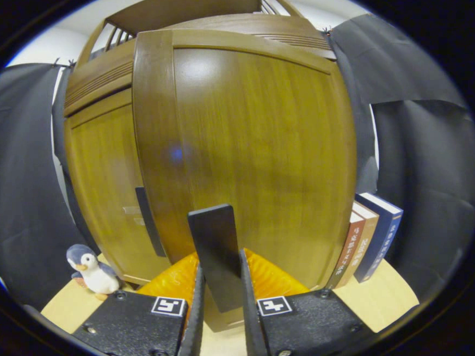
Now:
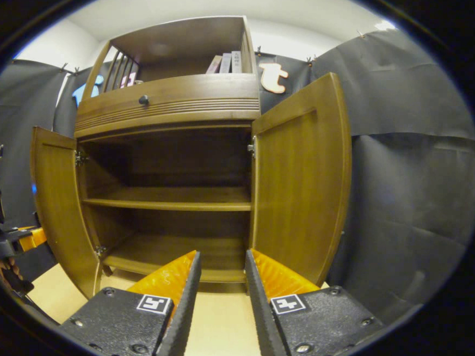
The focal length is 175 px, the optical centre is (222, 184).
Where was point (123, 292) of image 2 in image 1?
on the gripper
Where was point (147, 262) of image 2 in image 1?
hidden
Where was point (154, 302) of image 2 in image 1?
on the gripper
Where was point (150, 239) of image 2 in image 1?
hidden
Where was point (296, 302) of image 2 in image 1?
on the gripper
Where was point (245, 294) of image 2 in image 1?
hidden
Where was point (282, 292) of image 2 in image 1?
on the gripper
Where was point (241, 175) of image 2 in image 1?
hidden
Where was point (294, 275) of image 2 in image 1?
on the gripper
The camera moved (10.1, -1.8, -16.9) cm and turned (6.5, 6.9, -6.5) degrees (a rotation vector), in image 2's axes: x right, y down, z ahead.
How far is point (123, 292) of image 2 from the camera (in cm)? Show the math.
Match in image 1: it moves with the camera, so can't triangulate
Estimated depth ≈ 6.4 cm
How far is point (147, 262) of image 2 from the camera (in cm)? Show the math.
Match in image 1: hidden, so can't triangulate
Estimated depth ≈ 55.2 cm
